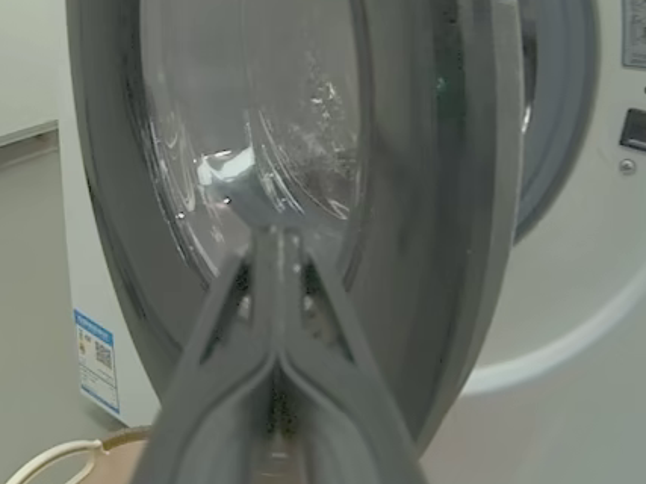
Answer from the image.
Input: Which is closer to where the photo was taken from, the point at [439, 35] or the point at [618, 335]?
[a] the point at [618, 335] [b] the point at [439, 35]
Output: b
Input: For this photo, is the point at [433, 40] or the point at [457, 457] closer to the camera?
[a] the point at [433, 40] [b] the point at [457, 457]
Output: a
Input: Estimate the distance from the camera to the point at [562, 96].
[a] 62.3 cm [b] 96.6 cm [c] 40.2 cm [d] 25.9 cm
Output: c
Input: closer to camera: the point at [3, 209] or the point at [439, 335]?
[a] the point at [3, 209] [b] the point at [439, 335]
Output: b
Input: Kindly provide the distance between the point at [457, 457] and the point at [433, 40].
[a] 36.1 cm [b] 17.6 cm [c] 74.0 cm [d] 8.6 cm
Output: a
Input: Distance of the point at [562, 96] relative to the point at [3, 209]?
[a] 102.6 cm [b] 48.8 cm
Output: a
